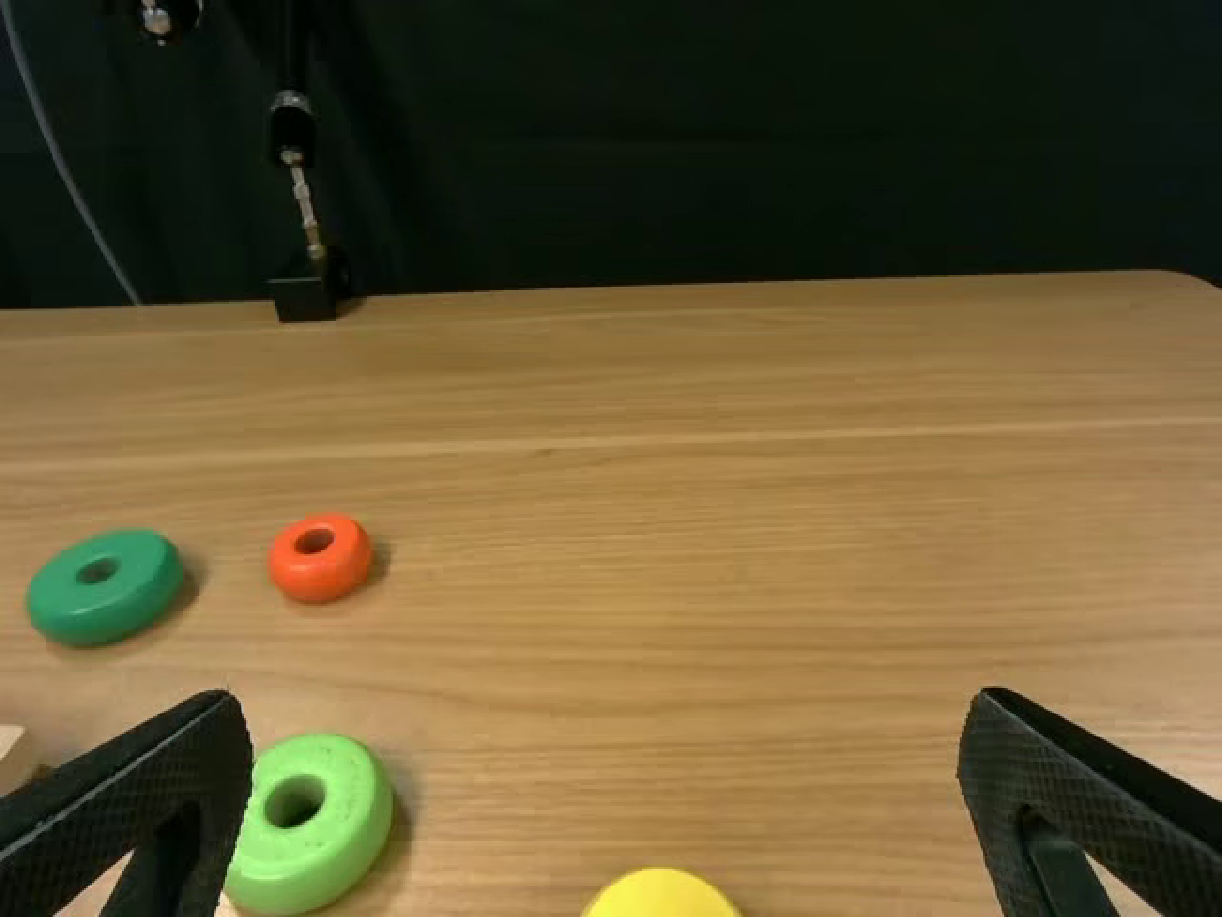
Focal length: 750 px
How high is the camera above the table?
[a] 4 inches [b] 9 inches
[b] 9 inches
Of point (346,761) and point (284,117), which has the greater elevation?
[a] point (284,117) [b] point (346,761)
[a] point (284,117)
